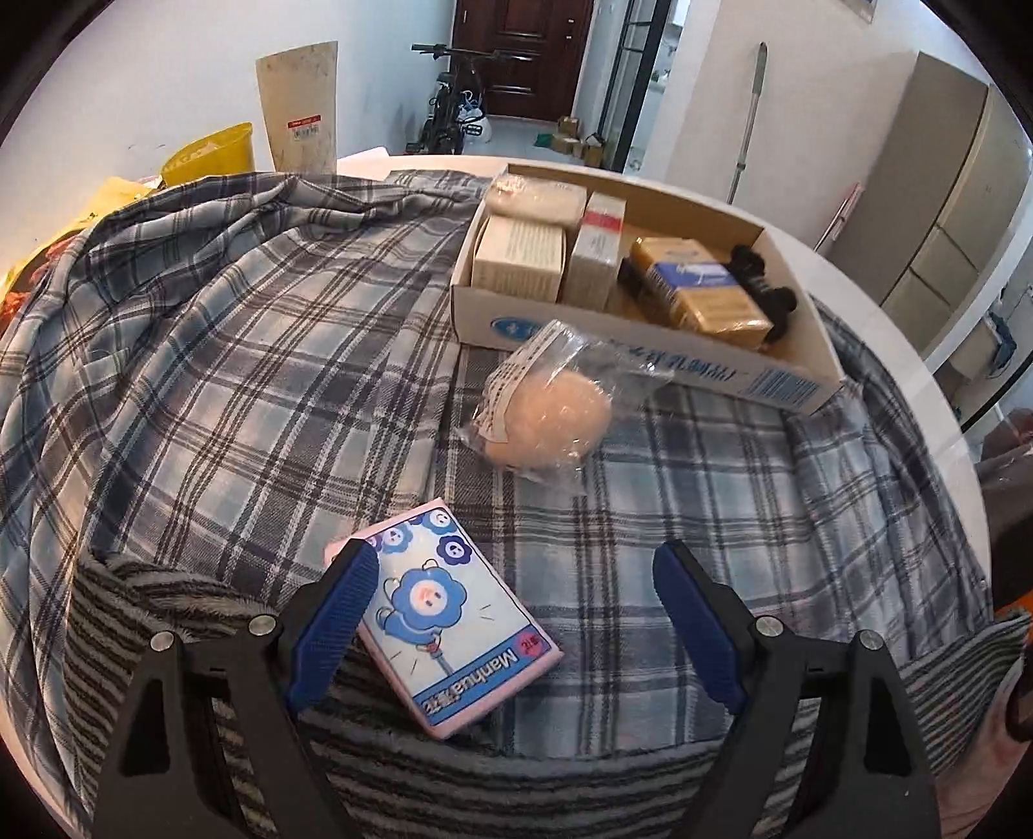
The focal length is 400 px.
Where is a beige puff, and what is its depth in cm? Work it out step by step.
Location: (557, 421)
Edges: (528, 468), (581, 375)
Span in pixels = sqrt((581 - 528)^2 + (468 - 375)^2) = 107 px
Actual span: about 4.1 cm
Distance = focal length * actual span / span in pixels = 400 * 4.1 / 107 = 15.3 cm
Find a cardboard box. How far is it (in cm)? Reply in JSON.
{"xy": [798, 377], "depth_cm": 18.5}
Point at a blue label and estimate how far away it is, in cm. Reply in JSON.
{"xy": [701, 275], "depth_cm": 20.2}
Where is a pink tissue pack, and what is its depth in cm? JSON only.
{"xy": [446, 630], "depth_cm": 10.8}
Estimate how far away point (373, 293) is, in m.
0.227
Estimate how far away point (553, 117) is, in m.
2.922
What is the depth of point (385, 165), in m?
0.359
